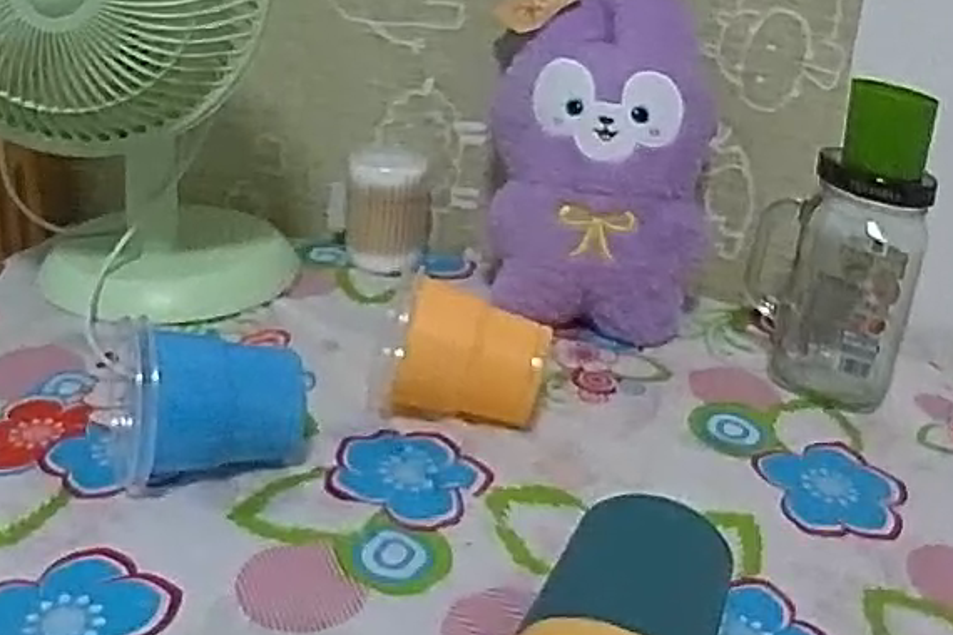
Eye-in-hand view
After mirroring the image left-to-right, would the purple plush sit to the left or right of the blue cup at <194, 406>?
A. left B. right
A.
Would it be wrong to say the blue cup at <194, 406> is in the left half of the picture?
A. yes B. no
B.
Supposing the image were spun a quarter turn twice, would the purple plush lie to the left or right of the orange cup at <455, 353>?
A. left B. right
A.
